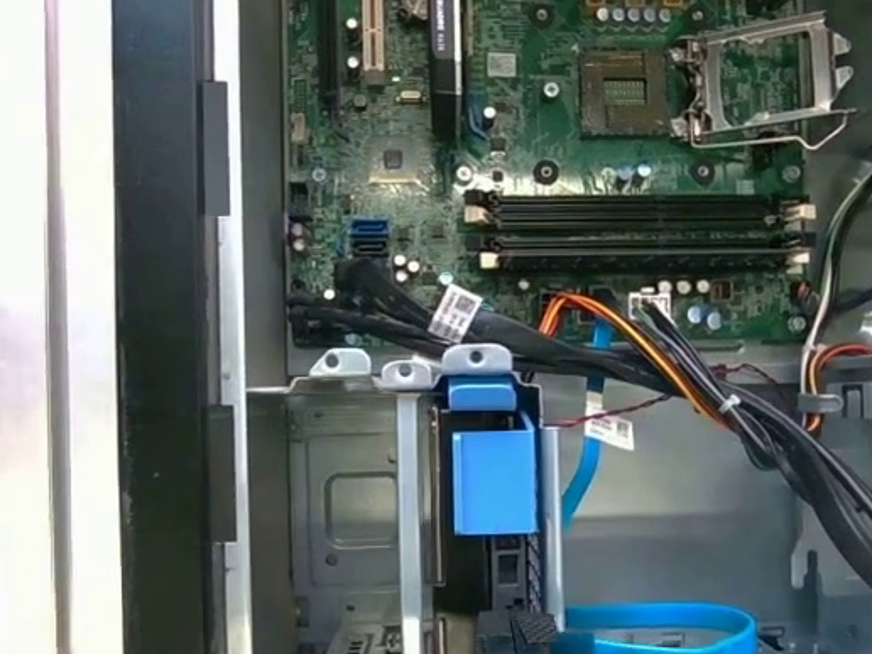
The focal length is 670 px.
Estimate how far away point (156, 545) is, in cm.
14.8
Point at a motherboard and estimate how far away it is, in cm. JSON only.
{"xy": [485, 144], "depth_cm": 31.2}
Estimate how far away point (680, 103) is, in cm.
31.5
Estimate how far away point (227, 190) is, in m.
0.16
